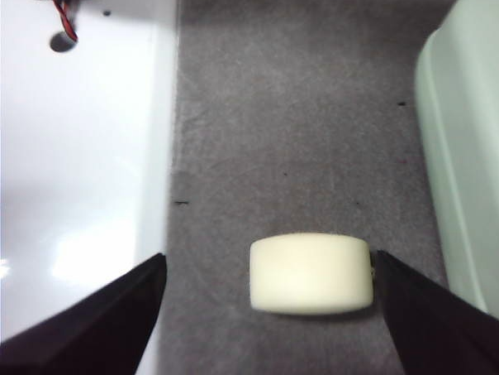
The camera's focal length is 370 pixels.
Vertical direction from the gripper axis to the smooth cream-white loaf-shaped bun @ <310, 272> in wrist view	down
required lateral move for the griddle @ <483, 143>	right
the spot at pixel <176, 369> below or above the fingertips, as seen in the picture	below
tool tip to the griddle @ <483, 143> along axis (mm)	37
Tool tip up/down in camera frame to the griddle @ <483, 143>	up
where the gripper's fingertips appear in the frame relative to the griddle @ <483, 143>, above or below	below
